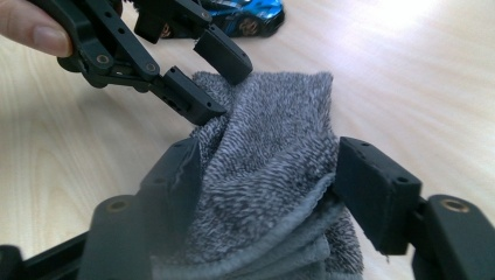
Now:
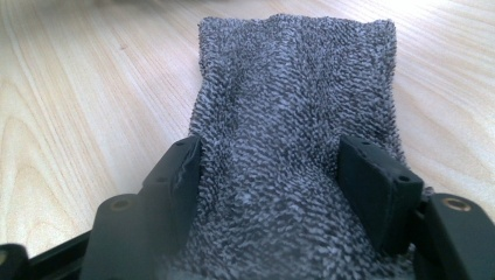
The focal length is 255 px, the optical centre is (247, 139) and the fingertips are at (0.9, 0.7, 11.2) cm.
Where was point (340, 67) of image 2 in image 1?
[291, 106]
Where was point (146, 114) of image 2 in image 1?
[150, 146]
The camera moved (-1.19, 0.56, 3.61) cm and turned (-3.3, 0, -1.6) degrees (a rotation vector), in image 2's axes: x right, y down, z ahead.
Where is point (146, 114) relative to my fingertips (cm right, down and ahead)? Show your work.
In image 1: (150, 146)
Lens distortion: small, but there's too little parallax to triangulate reliably
Depth by eye ≈ 14.6 cm
Right of the camera = (x − centre x) × depth ÷ focal length = (146 − 247) × 14.6 ÷ 255 = -5.8 cm
Down from the camera = (y − centre y) × depth ÷ focal length = (114 − 139) × 14.6 ÷ 255 = -1.4 cm
Offset = (right, down, depth) − fingertips = (-5.8, -1.4, 14.6) − (0.9, 0.7, 11.2) = (-6.7, -2.1, 3.4) cm
Would the fingertips close on that exact spot? no
